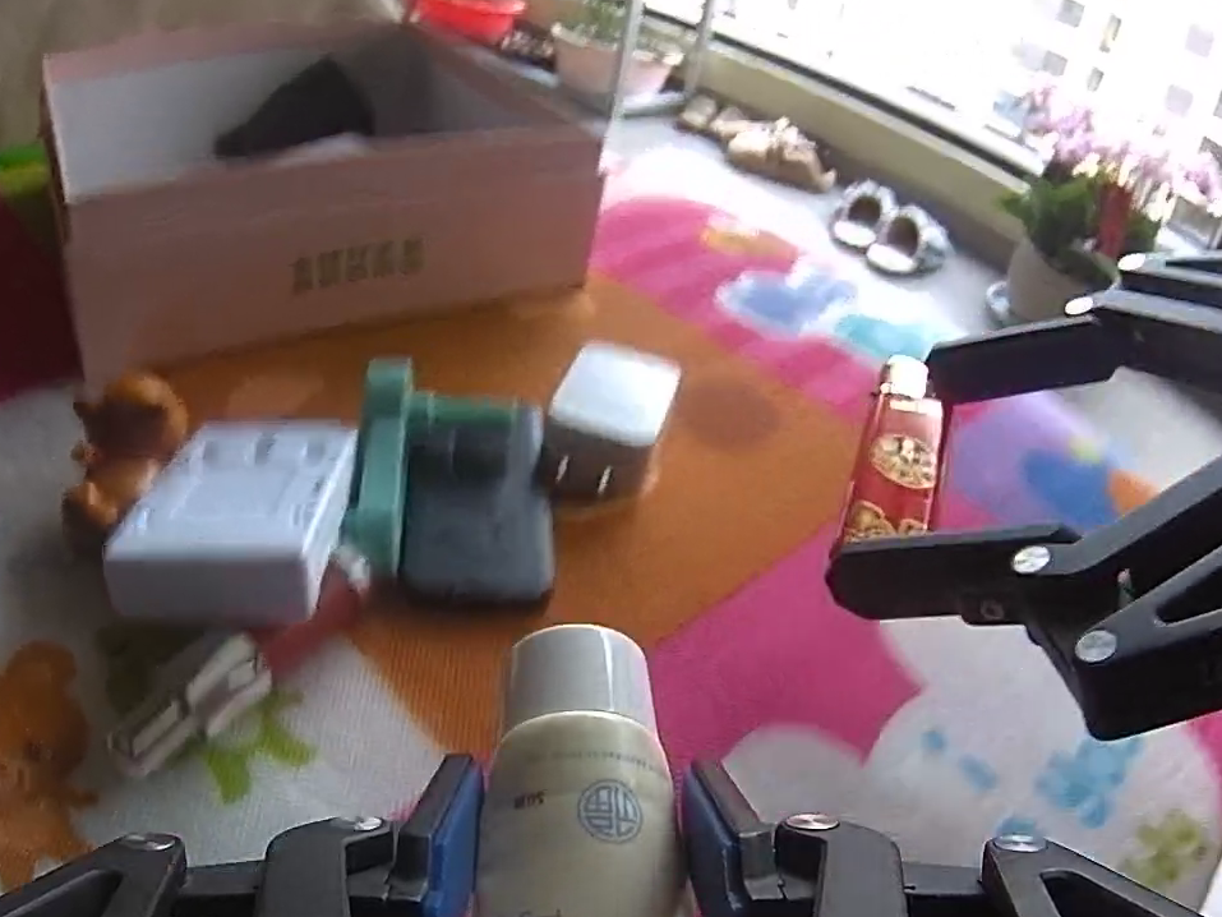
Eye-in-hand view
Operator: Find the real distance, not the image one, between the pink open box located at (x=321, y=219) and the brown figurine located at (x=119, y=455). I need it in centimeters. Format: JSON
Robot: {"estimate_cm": 11.2}
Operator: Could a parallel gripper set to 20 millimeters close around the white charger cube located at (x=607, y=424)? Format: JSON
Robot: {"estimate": false}
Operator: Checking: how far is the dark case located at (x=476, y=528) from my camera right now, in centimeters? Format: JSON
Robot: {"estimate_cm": 25.6}
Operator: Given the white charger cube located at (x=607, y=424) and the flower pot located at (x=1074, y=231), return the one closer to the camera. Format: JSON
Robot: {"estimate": "white charger cube"}
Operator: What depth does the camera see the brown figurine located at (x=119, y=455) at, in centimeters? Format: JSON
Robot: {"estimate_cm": 23.1}
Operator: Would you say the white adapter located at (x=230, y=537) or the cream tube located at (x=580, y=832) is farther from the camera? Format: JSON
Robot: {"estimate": "white adapter"}
